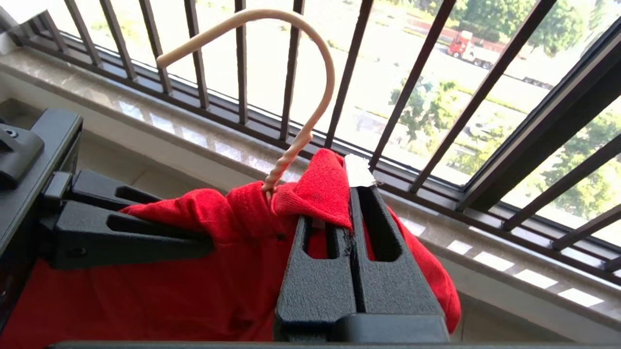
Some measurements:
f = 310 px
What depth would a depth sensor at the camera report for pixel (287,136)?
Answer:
About 85.5 centimetres.
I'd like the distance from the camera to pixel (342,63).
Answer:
About 68.3 centimetres.
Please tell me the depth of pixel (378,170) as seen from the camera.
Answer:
About 79.0 centimetres.
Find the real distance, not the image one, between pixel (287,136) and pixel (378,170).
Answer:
About 26.0 centimetres.
